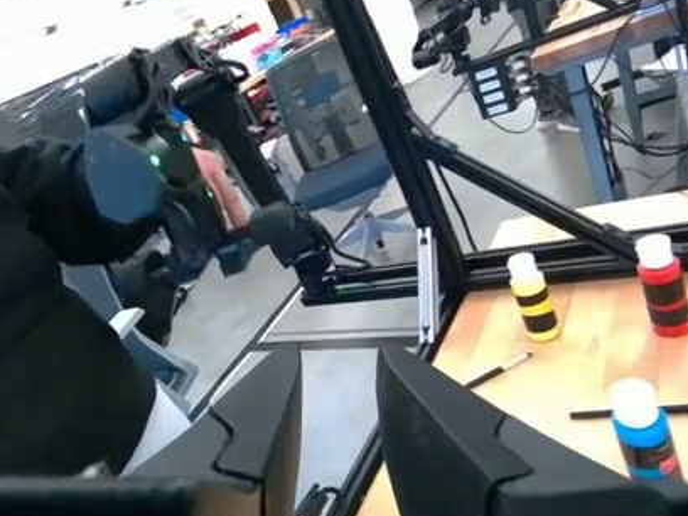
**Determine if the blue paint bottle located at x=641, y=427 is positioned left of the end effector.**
No.

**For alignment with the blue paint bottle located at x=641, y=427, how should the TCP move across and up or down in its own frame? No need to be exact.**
Right by 0.23 m, down by 0.17 m.

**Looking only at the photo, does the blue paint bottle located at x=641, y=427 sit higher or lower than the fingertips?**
Lower.

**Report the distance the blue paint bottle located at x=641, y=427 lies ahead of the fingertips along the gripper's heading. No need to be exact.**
0.21 m.

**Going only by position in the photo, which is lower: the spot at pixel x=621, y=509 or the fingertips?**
The spot at pixel x=621, y=509.

